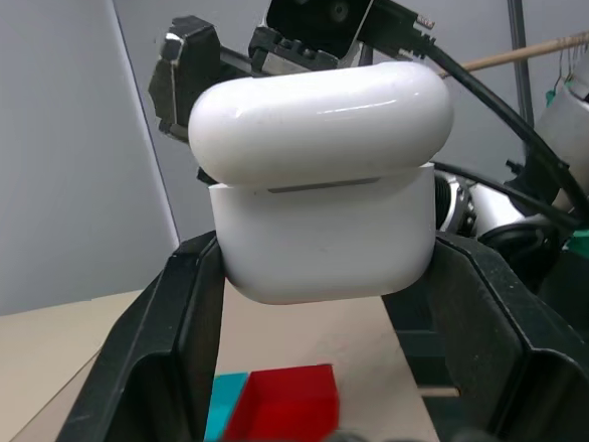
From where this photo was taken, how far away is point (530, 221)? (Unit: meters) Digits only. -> 0.281
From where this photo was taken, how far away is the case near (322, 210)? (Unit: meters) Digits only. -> 0.085
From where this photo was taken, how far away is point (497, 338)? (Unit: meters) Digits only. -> 0.065
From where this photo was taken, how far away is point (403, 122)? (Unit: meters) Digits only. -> 0.069
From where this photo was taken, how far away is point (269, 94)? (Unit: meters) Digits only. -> 0.069
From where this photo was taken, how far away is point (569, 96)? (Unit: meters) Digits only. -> 0.256
